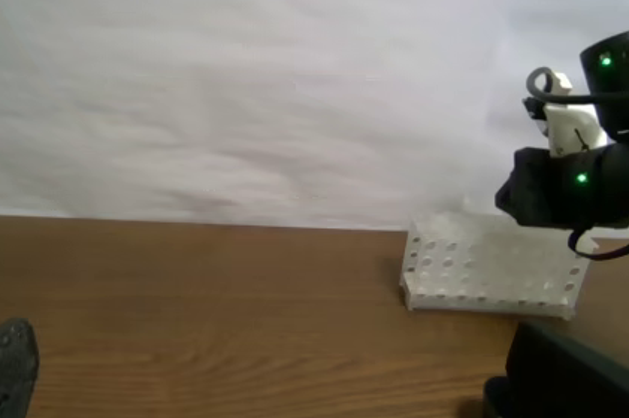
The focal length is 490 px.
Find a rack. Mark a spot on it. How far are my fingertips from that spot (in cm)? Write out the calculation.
Where the fingertips would meet: pixel (271, 348), depth ≈ 9.7 cm
Rack: pixel (492, 266), depth ≈ 50.0 cm
Forward = object depth - fingertip depth = 50.0 - 9.7 = 40.3 cm
Right of the fingertips ≈ 23.0 cm
Down from the fingertips ≈ 6.4 cm
Distance = √(forward² + right² + down²) = √(40.3² + 23.0² + 6.4²) = 46.8 cm
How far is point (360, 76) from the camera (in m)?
0.61
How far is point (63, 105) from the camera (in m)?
0.62
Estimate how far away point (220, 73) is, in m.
0.61
